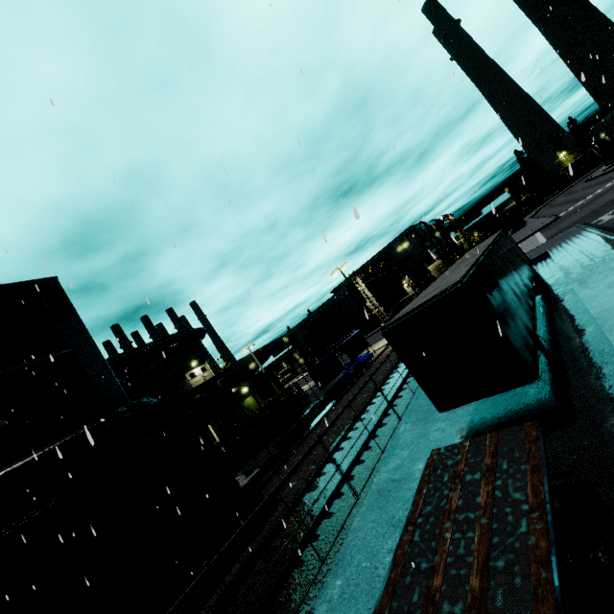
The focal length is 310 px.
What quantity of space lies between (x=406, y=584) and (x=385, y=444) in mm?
7517

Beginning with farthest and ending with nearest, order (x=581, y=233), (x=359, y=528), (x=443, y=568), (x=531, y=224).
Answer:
(x=531, y=224) > (x=581, y=233) > (x=359, y=528) > (x=443, y=568)

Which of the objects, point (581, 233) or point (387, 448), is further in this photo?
point (581, 233)

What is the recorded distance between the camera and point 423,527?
459cm

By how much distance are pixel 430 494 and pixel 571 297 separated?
43.7ft

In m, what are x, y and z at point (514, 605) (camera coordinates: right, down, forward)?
(2.00, 2.88, 2.96)

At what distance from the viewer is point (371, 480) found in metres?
9.52

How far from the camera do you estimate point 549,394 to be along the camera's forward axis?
27.6 feet

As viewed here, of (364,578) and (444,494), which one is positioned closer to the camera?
(444,494)

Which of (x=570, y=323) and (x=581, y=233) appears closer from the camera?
(x=570, y=323)

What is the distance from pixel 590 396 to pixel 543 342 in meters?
4.58

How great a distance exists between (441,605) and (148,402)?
14.6 metres

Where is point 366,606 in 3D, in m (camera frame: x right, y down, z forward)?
(1.13, 5.75, 5.89)

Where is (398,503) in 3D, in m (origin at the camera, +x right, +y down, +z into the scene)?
(2.39, 5.12, 8.02)

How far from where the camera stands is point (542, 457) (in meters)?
4.37

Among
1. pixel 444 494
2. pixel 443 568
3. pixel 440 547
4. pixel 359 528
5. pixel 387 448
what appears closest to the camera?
pixel 443 568

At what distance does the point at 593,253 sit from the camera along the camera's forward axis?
1569 centimetres

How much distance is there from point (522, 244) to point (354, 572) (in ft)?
145

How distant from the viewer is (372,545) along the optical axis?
7.13 metres

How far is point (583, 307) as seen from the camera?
39.2 feet

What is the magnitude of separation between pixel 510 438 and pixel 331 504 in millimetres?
6285

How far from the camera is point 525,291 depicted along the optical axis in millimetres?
12125

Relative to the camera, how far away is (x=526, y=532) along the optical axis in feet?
11.6
